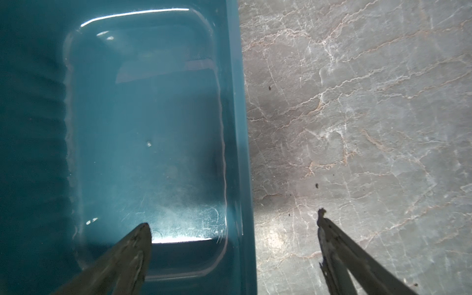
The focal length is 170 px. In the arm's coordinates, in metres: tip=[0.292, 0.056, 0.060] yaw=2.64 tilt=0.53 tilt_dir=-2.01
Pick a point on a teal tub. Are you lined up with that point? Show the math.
Teal tub: at (142, 115)
Going straight down, the gripper lands at: (235, 210)
Offset right in the picture ~ -0.084 m
Offset up in the picture ~ 0.078 m
Picture right, in the arm's axes = (cos(yaw), sin(yaw)) = (cos(2.64), sin(2.64)) = (-0.877, 0.481)
Picture up, in the arm's axes = (-sin(yaw), cos(yaw)) = (-0.481, -0.877)
Move = offset right * picture right + offset up * picture up = -0.084 * (-0.877, 0.481) + 0.078 * (-0.481, -0.877) = (0.036, -0.109) m
New position = tip + move = (0.292, 0.056) + (0.036, -0.109) = (0.328, -0.053) m
Distance to move = sqrt(0.036**2 + (-0.109)**2) = 0.115 m
Lined up (within 0.02 m)? 0.115 >= 0.02, so no
